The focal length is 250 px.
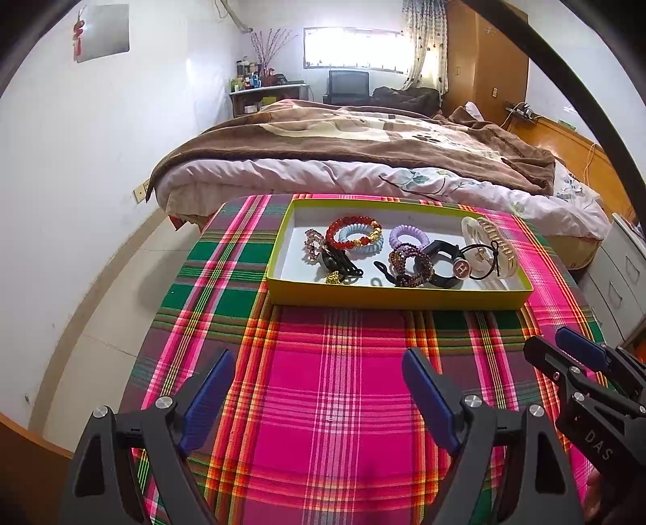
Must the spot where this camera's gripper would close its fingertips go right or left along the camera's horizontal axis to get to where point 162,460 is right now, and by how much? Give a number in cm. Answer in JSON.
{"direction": "left", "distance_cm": 4.1}

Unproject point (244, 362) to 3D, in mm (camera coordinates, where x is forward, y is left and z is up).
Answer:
(190, 62, -66)

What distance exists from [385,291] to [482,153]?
4.040 ft

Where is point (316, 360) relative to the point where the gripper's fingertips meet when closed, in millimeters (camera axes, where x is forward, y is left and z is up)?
(63, 3, -28)

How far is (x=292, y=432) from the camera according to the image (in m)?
0.152

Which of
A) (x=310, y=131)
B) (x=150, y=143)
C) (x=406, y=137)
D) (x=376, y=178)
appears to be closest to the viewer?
(x=376, y=178)

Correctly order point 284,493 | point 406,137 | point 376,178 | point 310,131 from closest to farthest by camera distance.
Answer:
1. point 284,493
2. point 376,178
3. point 310,131
4. point 406,137

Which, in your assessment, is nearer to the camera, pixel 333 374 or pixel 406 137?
pixel 333 374

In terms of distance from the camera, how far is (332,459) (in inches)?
5.40

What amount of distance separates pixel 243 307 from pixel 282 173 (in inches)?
19.54

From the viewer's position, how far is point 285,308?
9.01 inches

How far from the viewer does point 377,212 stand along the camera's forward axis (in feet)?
1.029

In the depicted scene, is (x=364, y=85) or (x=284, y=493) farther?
(x=364, y=85)

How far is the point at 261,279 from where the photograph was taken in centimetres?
25.7

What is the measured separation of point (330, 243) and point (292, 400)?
0.525ft

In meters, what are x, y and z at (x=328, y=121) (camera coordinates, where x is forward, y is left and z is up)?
(0.896, -0.034, 0.685)

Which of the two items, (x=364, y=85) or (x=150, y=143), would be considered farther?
(x=364, y=85)

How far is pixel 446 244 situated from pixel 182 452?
0.302m

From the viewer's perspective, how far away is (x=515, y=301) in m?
0.205

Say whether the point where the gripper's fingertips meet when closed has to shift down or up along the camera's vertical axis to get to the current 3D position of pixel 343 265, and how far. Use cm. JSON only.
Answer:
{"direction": "up", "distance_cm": 5.2}

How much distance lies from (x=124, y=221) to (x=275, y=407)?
1436 mm

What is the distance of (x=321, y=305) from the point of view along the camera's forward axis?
0.228 m

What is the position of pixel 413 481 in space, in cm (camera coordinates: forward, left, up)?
(12.1, -6.4, -13.6)

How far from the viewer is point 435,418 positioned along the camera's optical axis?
0.073 m

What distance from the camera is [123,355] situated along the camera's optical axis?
701 millimetres

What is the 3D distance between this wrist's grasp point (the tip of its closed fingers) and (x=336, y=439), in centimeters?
7.7

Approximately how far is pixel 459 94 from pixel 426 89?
389mm
